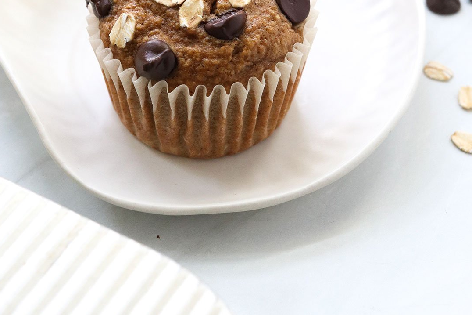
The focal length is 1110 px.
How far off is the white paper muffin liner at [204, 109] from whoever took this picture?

The depth is 34 cm.

